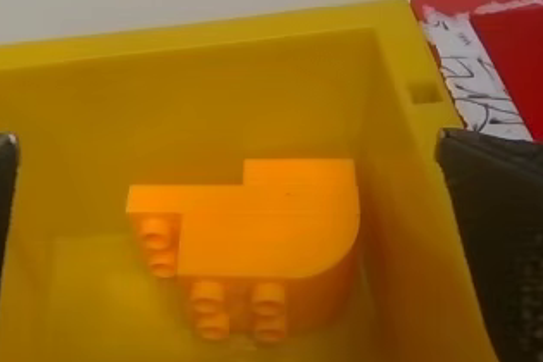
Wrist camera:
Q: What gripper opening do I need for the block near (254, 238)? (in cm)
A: 6.1 centimetres
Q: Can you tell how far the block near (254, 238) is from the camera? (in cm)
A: 18.8 centimetres
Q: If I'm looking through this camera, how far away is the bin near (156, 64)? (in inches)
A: 7.5 inches
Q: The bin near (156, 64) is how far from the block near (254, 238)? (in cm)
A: 5.5 centimetres
